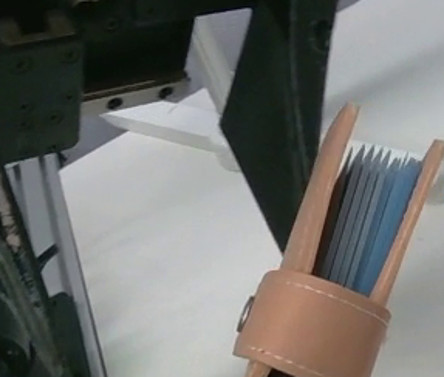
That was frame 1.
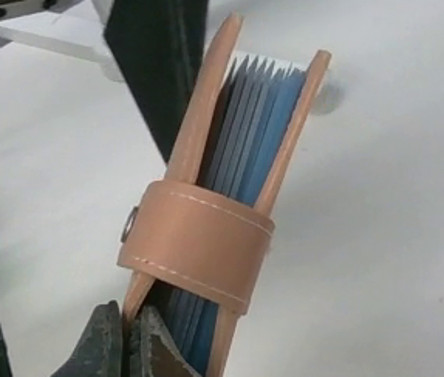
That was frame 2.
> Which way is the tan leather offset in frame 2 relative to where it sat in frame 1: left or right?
left
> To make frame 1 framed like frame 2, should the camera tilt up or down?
down
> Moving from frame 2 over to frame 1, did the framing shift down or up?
up
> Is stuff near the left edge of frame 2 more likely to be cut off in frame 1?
no
